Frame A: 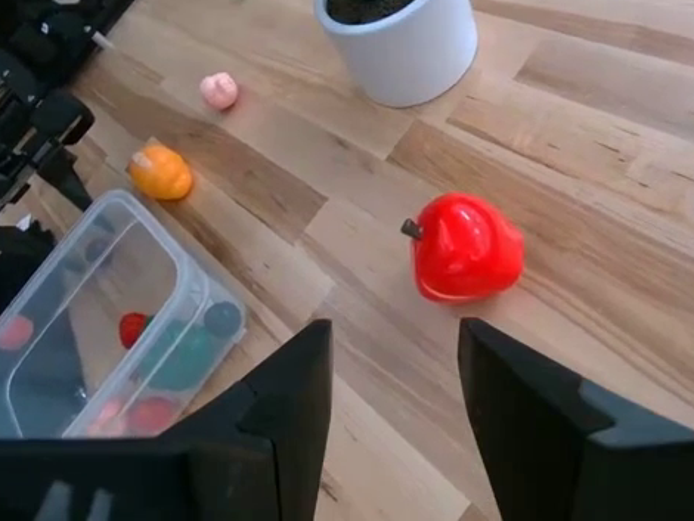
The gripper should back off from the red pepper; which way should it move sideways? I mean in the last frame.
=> left
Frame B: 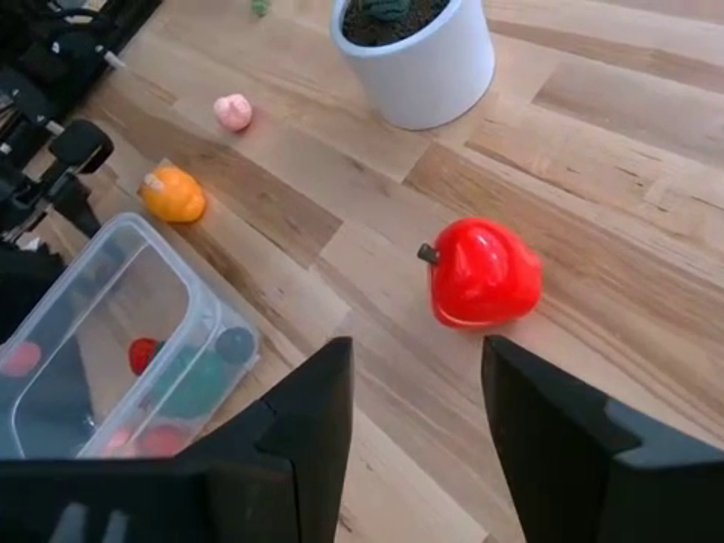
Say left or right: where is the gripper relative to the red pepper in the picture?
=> left
